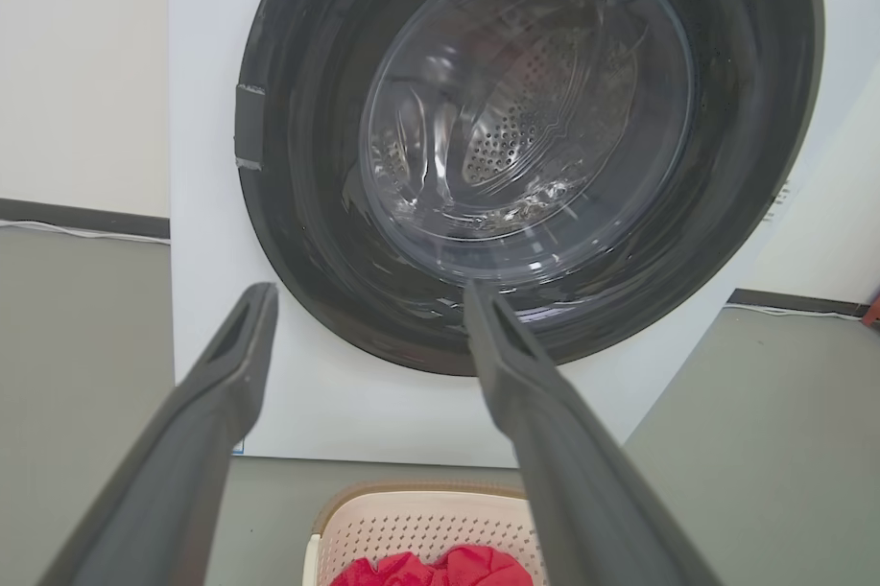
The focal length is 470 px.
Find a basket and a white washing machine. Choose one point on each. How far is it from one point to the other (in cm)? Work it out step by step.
Basket: at (381, 520), depth ≈ 49.0 cm
White washing machine: at (505, 83), depth ≈ 42.8 cm
Difference in the image plane ≈ 44.9 cm
Depth difference = 49.0 - 42.8 = 6.2 cm
Distance = sqrt(difference in the image plane^2 + depth difference^2) = sqrt(44.9^2 + 6.2^2) = 45.3 cm
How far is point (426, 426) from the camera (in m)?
0.59
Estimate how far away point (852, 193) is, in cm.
120.6
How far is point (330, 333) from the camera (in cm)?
50.4
